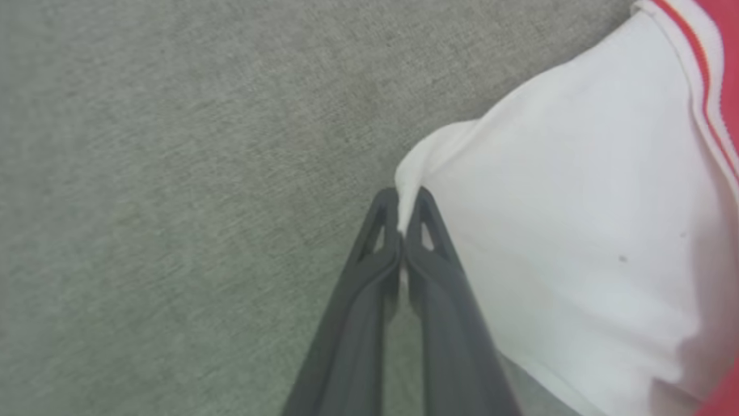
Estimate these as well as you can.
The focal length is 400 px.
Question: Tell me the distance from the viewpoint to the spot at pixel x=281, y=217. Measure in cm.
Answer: About 13.5 cm.

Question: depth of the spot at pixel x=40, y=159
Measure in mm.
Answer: About 143 mm.

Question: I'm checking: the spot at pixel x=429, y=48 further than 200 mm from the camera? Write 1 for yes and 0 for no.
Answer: 0

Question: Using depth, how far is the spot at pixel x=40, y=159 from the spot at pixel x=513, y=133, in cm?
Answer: About 16.0 cm.

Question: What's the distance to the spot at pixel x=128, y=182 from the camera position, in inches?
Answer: About 5.5 in.

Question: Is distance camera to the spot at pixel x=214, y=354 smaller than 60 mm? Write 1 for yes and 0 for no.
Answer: 0

